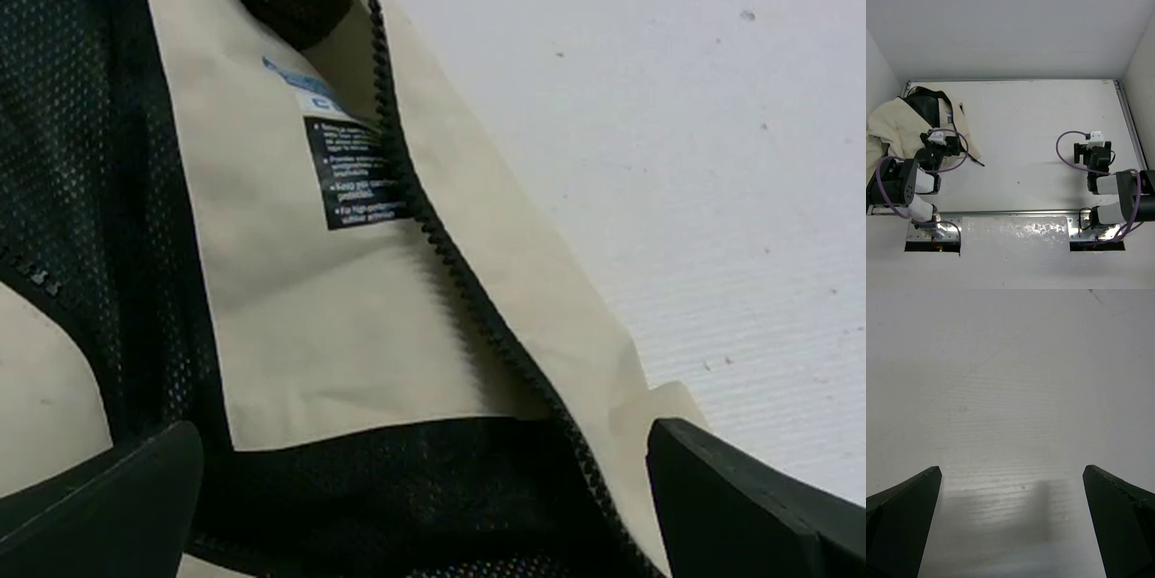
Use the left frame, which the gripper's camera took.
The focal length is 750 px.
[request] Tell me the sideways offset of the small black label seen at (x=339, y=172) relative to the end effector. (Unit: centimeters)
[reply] left by 2.2 centimeters
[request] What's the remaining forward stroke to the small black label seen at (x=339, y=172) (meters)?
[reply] 0.083 meters
